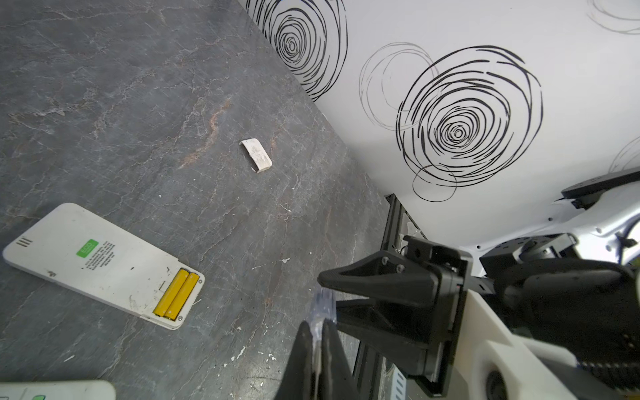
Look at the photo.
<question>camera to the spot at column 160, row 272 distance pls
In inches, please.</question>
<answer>8.7 inches</answer>
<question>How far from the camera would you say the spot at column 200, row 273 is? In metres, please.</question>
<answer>0.245 metres</answer>
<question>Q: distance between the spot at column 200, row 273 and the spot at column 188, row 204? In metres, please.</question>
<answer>0.085 metres</answer>
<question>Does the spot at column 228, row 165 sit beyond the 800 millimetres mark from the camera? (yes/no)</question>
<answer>no</answer>
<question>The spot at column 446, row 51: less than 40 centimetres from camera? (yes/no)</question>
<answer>no</answer>
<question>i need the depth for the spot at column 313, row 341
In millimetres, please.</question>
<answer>83 millimetres</answer>
